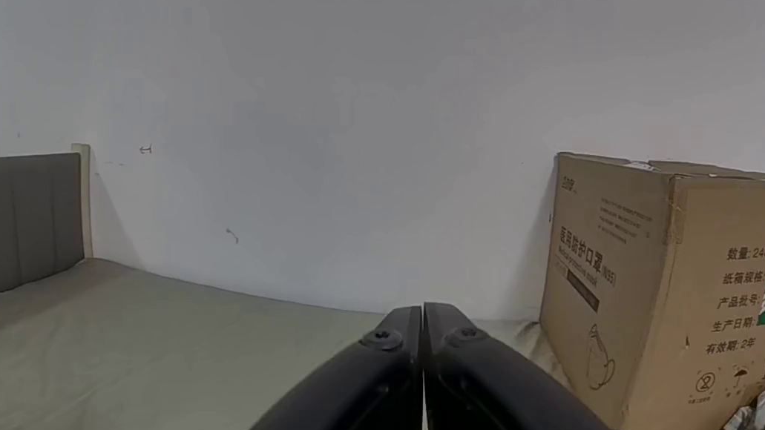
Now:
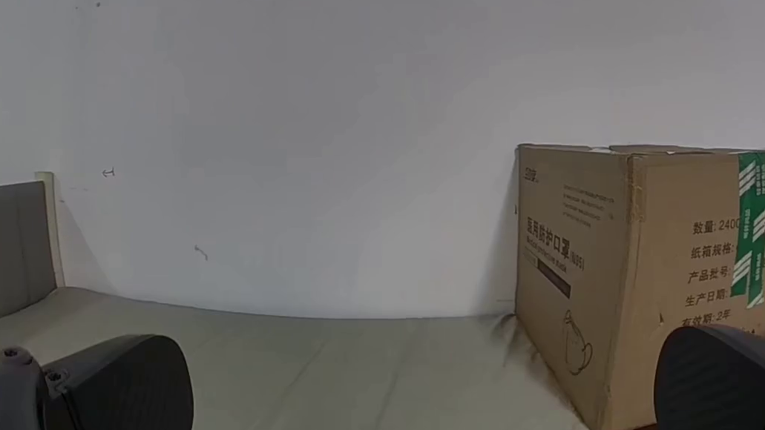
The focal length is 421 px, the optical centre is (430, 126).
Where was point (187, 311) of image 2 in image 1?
[212, 291]
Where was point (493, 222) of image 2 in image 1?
[526, 228]
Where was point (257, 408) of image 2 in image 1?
[276, 394]
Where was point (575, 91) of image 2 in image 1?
[618, 102]
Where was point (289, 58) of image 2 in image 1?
[334, 49]
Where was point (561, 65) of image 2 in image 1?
[606, 75]
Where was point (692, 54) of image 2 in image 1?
[738, 73]
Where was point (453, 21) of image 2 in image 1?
[501, 24]
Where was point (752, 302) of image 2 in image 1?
out of view
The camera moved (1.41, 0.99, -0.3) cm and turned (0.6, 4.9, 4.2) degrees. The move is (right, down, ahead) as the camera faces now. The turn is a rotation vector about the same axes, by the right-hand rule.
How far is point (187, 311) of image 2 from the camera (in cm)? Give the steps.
Same point in image 1: (212, 291)
Lens distortion: too large to triangulate
Depth by eye ≈ 103.3 cm
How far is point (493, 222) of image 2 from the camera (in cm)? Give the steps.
Same point in image 1: (526, 228)
Lens distortion: small
Without the rotation = (526, 228) rotated by (-0.6, -4.9, -4.2) degrees = (496, 225)
Shift in x = 496 - 493 = 3 px, too small to triangulate
Depth by eye ≈ 117.0 cm
